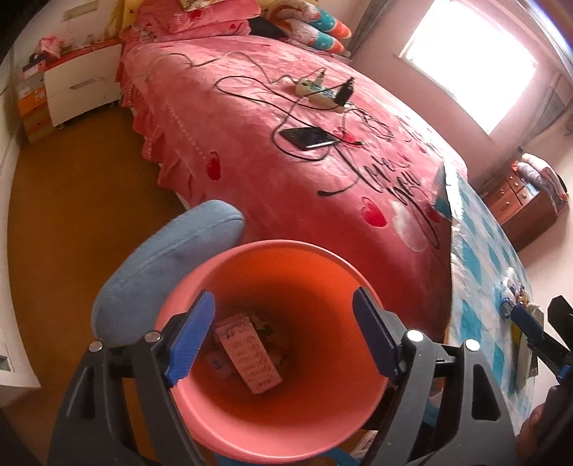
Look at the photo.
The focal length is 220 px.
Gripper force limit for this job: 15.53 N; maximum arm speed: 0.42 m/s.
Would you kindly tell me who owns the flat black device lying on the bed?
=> The photo can't tell me that.
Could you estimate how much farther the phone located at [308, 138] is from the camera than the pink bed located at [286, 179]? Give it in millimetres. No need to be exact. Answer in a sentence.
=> The extra depth of the phone located at [308, 138] over the pink bed located at [286, 179] is 70 mm.
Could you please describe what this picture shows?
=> A gripper with blue-padded fingers is held over a round pinkish-orange tub with a few items inside, beside a bed with a pink-red cover on which cables and a flat black device are lying, in a room with a brown floor and a bright window.
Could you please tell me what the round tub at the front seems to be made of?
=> It looks like plastic.
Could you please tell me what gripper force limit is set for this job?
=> The gripper force limit is set to 15.53 N.
